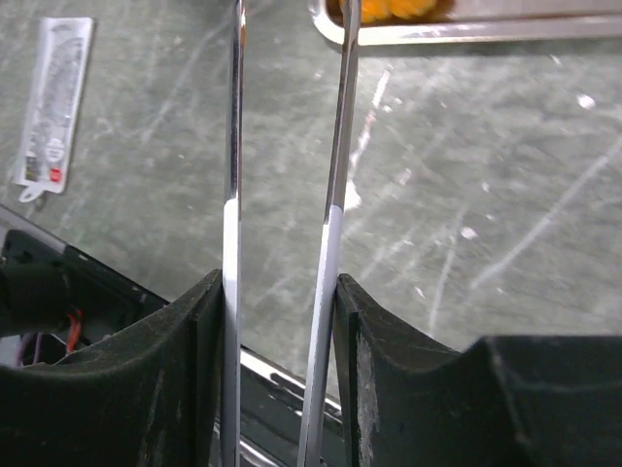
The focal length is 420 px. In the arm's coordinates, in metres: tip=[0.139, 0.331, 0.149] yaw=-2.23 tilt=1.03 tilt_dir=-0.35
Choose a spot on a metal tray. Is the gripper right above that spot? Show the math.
Metal tray: pixel (464, 19)
Spot straight below the gripper: (388, 277)
Gap right in the image ≈ 0.052 m
Gap up in the image ≈ 0.158 m
Image right, in the arm's axes = (cos(yaw), sin(yaw)) = (cos(-2.23), sin(-2.23)) = (-0.612, -0.790)
Image up, in the arm's axes = (-sin(yaw), cos(yaw)) = (0.790, -0.612)
Move = gap right × image right + gap up × image up = 0.052 × (-0.612, -0.790) + 0.158 × (0.790, -0.612) = (0.093, -0.138) m
Goal = tip + move = (0.139, 0.331) + (0.093, -0.138) = (0.232, 0.193) m
Length of the move = √(0.093² + (-0.138)²) = 0.166 m
Lined up (within 0.02 m)? 0.166 ≥ 0.02, so no
